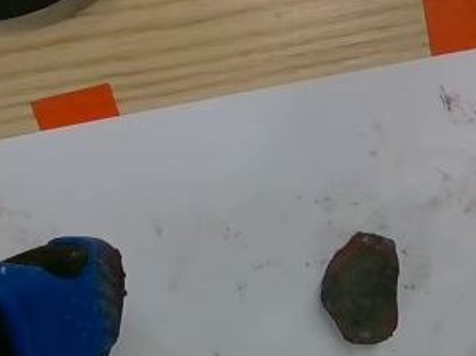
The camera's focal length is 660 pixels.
<question>What is the true length of the dark brown mineral at (358, 286), not its size in pixels (centimetres)?</question>
<answer>~2.9 cm.</answer>
<question>How wide must the gripper open to fit around the dark brown mineral at (358, 286) (centimetres)?</question>
<answer>~1.9 cm.</answer>
